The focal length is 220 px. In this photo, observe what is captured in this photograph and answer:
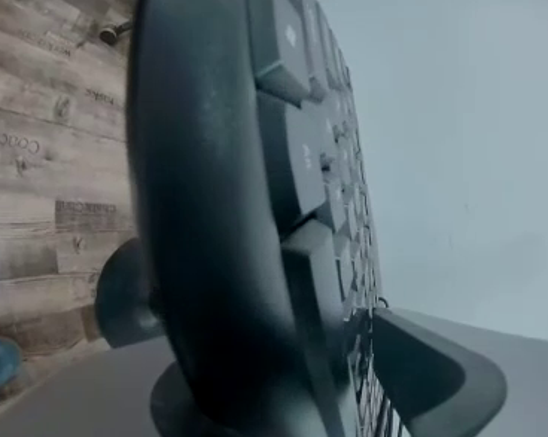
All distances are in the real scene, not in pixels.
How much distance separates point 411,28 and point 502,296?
4.078 feet

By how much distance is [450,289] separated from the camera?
66.7cm

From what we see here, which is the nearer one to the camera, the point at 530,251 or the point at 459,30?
the point at 530,251

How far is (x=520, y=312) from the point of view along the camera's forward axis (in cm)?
52.4

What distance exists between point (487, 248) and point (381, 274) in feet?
1.409

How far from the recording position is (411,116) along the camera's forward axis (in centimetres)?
72.1

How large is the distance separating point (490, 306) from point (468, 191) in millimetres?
479

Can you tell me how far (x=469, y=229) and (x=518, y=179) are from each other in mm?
296

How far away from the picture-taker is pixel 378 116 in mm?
782

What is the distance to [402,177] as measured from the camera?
74.6 centimetres

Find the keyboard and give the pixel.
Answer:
(213, 125)

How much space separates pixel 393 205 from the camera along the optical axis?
0.763m

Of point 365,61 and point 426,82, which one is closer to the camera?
point 426,82

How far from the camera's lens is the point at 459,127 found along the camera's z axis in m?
0.634

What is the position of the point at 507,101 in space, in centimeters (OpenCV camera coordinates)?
(90.7, -47.5, 52.5)

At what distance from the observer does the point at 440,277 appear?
0.687 metres

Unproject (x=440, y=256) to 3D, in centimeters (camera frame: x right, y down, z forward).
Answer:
(60.8, 15.4, 68.7)
